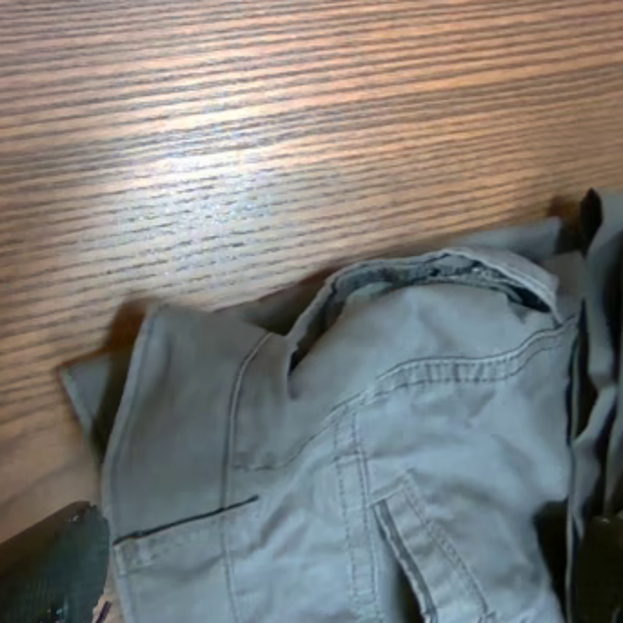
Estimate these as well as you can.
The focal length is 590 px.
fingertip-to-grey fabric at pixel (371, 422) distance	135 mm
